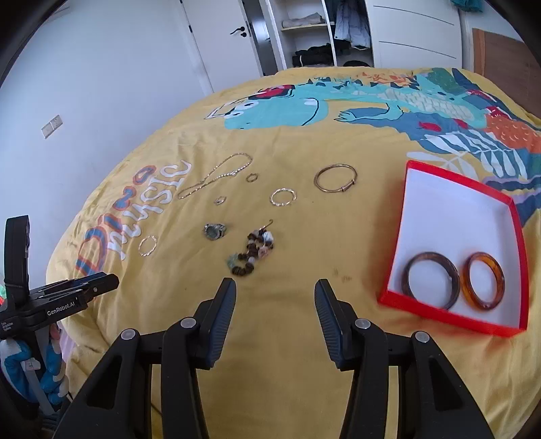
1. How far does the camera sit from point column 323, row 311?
About 96 millimeters.
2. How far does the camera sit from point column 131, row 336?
About 61 millimeters.
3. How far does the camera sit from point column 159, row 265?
About 271 millimeters.
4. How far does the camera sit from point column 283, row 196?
About 311 millimeters.
